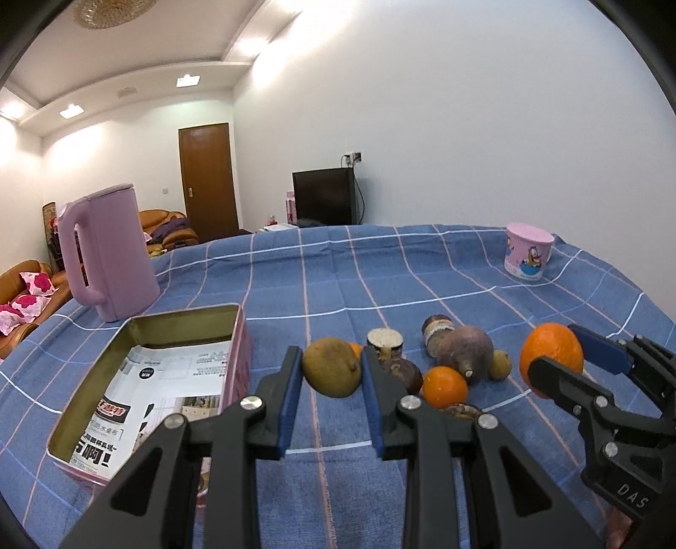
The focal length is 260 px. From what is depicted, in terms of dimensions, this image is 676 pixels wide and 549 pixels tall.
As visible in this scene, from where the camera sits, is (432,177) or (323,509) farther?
(432,177)

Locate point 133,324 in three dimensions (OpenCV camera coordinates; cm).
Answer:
(-22.8, 4.1, 23.3)

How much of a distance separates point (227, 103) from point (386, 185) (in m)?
3.780

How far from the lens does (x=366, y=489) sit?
120 mm

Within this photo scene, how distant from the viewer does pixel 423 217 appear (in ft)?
4.481

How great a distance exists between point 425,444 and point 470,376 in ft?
0.421

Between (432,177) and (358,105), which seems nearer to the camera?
(432,177)

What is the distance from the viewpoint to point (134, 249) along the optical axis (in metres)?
0.334

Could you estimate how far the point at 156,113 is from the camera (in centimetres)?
270.0

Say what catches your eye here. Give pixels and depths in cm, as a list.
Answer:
- brownish-green fruit (331, 371): 10.2 cm
- open pink tin (177, 325): 24.8 cm
- blue checked cloth (422, 270): 42.2 cm

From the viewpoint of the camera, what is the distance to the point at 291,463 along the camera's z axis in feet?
0.457

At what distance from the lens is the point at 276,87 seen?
2.183m

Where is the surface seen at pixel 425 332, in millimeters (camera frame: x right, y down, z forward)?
(92, 43, 237)

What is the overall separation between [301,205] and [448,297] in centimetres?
198.3

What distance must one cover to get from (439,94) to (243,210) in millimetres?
3695

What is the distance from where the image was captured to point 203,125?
3.260 meters

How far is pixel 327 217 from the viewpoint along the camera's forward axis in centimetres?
187.8

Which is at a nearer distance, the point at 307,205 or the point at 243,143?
the point at 307,205
